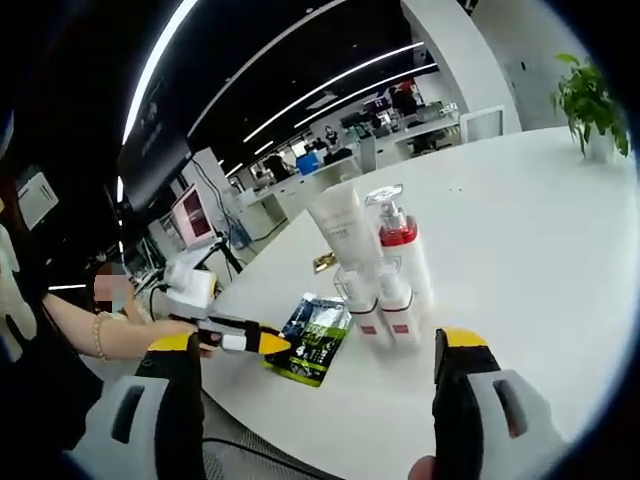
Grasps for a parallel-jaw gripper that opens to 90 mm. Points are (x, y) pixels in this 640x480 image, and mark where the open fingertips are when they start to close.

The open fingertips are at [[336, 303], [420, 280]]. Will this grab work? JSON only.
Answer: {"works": true}

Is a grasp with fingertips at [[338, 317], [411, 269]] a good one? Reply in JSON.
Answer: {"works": false, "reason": "blocked"}

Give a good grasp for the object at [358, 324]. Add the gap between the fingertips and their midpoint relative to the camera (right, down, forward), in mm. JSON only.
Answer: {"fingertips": [[337, 300], [421, 284]], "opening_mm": 85, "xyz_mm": [56, 50, 189]}

